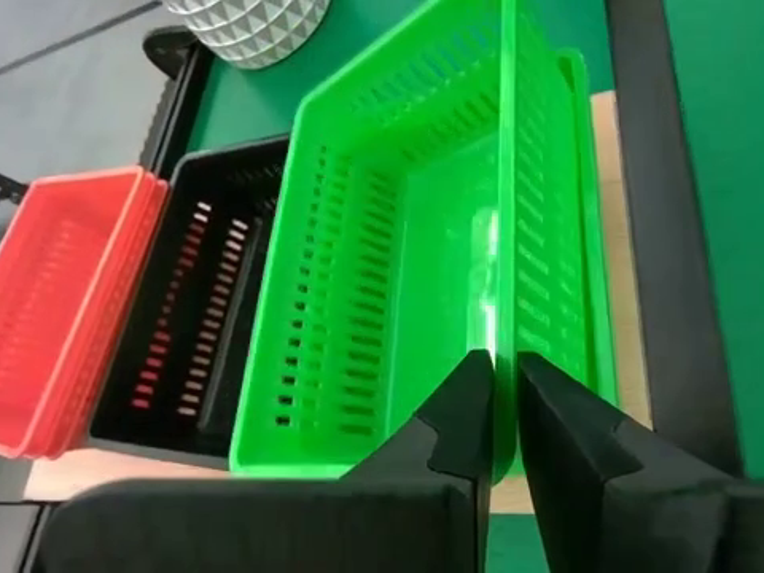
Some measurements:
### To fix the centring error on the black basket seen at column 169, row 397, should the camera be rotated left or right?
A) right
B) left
B

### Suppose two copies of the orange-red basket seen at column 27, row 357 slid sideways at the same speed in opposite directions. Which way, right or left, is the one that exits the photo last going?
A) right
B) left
A

